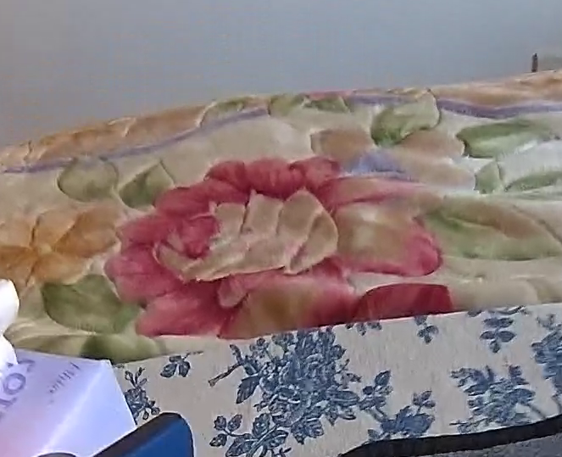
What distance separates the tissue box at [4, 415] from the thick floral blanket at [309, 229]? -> 0.286 meters
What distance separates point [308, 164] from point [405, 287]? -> 0.218 meters
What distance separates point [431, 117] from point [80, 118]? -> 1.062 meters
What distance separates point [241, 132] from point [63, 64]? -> 0.943 meters
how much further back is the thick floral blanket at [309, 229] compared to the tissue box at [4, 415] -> 0.246 meters
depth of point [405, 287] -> 0.363 meters
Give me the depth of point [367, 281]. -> 0.393 meters
